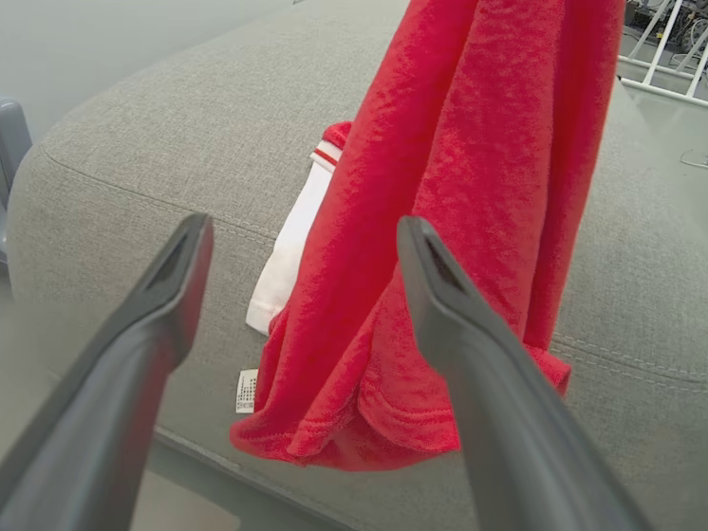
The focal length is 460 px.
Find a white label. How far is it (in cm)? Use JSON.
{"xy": [241, 387], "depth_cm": 32.0}
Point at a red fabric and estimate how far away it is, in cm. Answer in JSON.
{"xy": [477, 126], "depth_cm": 17.5}
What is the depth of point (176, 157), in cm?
33.1
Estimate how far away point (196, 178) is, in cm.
31.9
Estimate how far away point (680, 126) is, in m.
1.980
